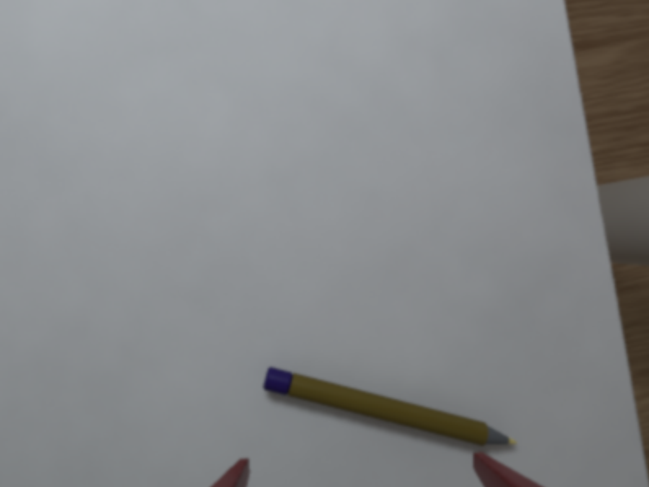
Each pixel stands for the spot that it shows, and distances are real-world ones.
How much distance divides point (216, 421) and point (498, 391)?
0.122m

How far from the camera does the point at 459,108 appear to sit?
197mm

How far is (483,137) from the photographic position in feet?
0.648

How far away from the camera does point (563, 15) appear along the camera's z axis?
198 millimetres

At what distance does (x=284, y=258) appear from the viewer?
19.5 cm

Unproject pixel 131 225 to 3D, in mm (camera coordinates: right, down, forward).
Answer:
(-82, -8, 192)

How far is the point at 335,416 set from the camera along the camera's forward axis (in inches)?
7.75

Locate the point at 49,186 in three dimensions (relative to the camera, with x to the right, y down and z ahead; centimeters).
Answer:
(-11.6, -2.4, 19.1)

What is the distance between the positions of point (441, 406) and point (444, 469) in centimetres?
2.8

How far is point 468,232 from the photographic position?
19.8cm

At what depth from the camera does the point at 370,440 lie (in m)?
0.198

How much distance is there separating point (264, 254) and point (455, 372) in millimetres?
97

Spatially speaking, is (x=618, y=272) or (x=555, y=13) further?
(x=618, y=272)

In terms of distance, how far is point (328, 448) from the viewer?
19.7 centimetres

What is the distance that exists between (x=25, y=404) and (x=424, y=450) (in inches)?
6.72

